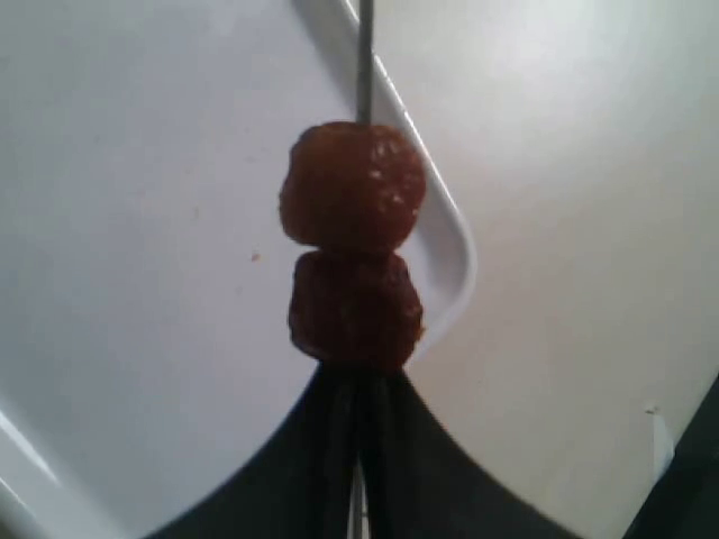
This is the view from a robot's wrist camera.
Measured point to point, the skewer at 365,57 and the white tray at 455,258 are 4in apart.
Measured from the camera, the skewer at 365,57 is 9in away.
Of the white tray at 455,258 and the spot at 144,121, the lower depth value goes to the spot at 144,121.
The distance from the camera to the spot at 408,190 is 4in.
